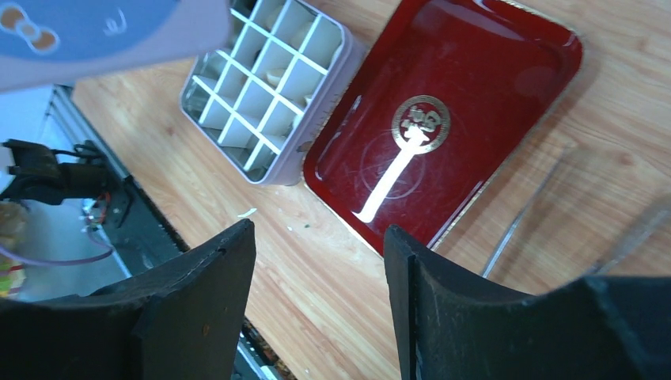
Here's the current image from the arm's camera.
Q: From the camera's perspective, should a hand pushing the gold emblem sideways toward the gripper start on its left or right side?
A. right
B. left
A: A.
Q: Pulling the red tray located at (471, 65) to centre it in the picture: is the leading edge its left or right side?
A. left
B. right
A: A.
